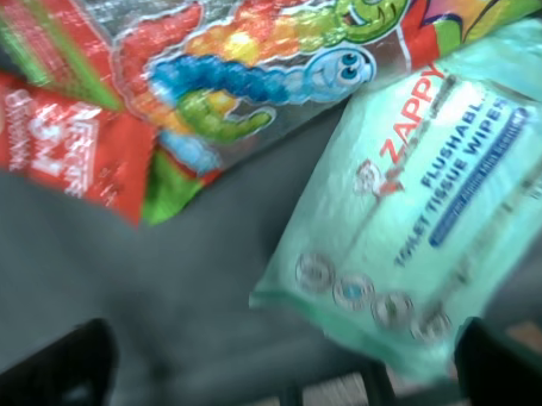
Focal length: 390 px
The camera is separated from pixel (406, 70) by 105 millimetres.
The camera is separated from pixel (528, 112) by 109 millimetres.
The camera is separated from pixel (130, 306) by 164 millimetres.
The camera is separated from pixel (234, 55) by 99 millimetres.
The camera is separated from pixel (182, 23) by 96 millimetres.
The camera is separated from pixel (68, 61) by 105 millimetres.
